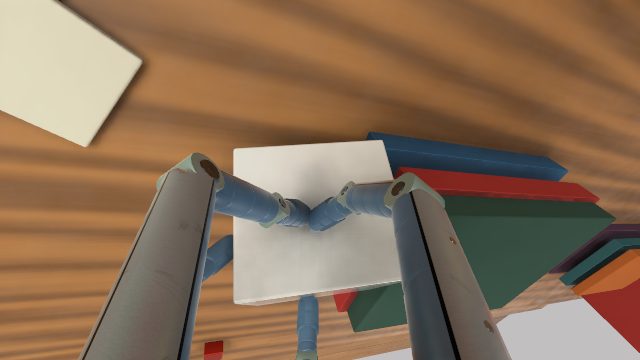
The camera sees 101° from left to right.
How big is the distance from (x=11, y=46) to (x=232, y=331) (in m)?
0.48

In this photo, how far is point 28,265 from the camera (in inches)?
10.93

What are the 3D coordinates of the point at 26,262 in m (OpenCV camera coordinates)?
(-0.302, 0.085, 0.275)

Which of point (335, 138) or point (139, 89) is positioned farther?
point (335, 138)

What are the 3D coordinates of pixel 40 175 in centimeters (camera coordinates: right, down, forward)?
(-23.3, -0.4, 22.3)

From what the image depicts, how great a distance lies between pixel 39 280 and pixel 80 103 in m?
0.24

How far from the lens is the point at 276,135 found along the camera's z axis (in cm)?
25.4

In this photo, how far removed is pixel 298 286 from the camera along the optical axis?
0.496 ft

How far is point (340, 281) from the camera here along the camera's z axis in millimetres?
155

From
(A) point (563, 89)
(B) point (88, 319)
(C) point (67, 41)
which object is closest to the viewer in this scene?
(C) point (67, 41)

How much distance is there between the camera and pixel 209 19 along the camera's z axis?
18.5 centimetres

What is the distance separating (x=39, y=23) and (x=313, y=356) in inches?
10.18

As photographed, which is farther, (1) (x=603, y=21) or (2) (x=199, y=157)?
(1) (x=603, y=21)

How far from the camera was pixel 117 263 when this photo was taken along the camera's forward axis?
12.09 inches

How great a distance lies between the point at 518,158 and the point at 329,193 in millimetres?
299

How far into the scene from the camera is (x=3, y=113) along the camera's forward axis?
0.620ft

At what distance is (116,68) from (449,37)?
0.26 m

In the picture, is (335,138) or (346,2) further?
(335,138)

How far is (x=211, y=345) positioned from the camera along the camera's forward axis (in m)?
0.48

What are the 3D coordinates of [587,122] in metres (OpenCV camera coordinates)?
(0.360, -0.077, 0.359)

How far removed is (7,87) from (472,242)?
37.4cm

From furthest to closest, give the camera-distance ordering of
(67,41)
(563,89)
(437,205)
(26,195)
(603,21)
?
1. (563,89)
2. (603,21)
3. (26,195)
4. (67,41)
5. (437,205)

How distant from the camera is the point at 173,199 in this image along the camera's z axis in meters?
0.06
